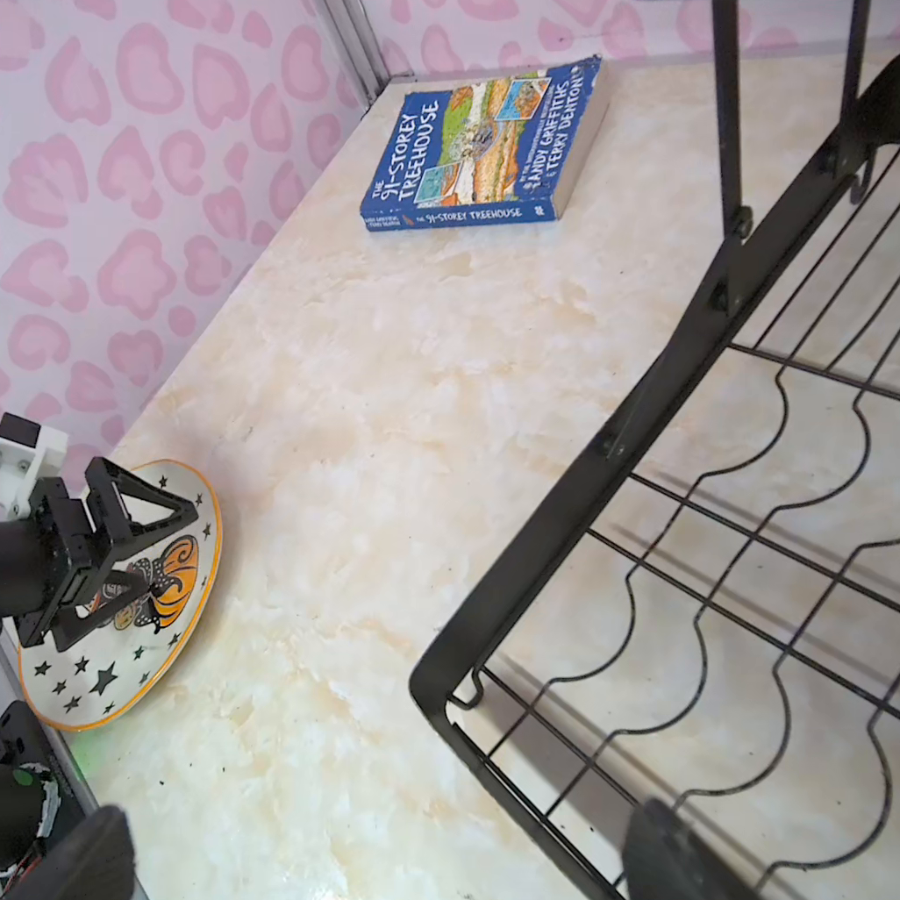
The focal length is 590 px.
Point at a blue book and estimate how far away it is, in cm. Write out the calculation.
Location: (490, 142)
Opposite edges: (374, 178), (595, 133)
Span in pixels = √((595 - 374)² + (178 - 133)²) = 226 px
True span ≈ 20.0 cm
Depth = focal length × true span / span in pixels = 590 × 20.0 / 226 = 52.2 cm
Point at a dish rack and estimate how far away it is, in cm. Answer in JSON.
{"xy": [841, 621], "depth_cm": 26.6}
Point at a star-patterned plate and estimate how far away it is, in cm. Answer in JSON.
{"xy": [87, 683], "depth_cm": 46.8}
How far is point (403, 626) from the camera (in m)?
0.374
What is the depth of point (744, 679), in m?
0.275
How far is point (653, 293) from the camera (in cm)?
39.6
